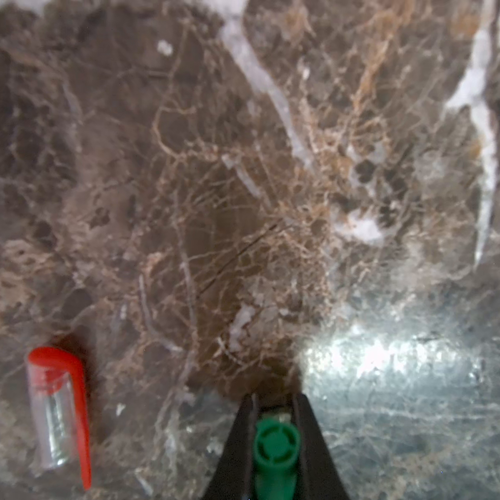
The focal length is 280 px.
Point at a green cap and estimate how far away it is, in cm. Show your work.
Pixel: (277, 441)
Edges: (254, 459), (297, 459)
Size in pixels = 297 - 254 = 43 px
Actual size ≈ 1.1 cm
Distance from the camera = focal length × actual size / size in pixels = 280 × 1.1 / 43 = 7.2 cm
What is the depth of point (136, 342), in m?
0.088
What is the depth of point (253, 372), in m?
0.094
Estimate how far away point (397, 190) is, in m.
0.081
